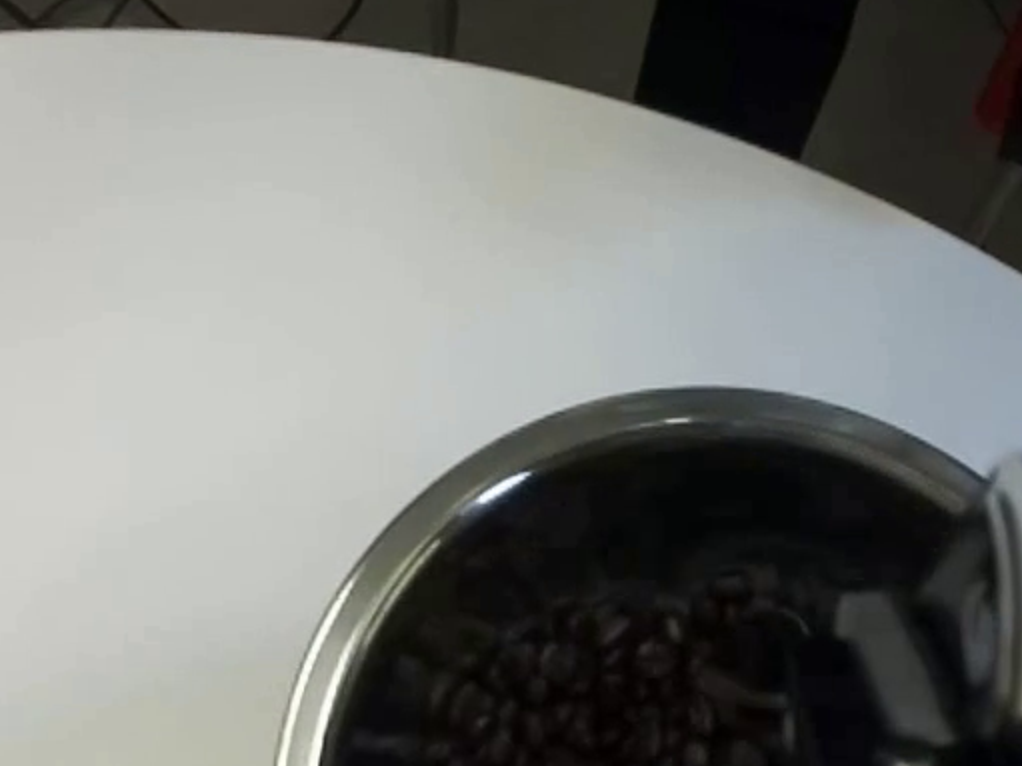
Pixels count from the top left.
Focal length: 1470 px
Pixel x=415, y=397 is 0.0 centimeters above the work surface.
